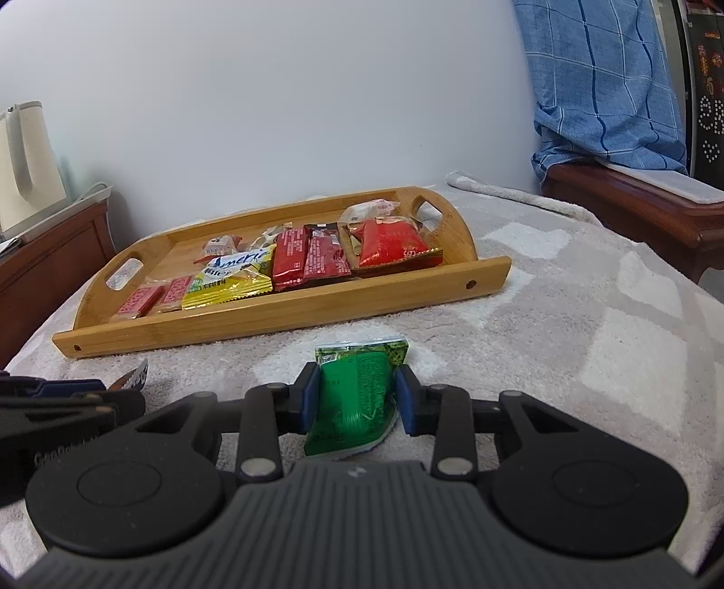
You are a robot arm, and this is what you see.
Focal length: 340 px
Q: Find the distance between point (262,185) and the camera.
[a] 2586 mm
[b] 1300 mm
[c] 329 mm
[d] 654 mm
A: d
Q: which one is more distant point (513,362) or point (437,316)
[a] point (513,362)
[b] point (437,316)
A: b
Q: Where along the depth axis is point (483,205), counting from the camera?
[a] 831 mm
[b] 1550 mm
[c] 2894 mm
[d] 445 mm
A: d
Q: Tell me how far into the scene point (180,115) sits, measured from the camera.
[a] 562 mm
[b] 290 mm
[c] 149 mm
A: a
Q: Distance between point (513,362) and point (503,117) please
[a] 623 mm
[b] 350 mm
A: a
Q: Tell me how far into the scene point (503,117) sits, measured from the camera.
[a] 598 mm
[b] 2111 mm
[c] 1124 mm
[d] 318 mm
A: a
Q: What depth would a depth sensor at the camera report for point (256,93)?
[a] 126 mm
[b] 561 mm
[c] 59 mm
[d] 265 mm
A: b
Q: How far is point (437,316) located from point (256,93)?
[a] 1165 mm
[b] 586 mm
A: b
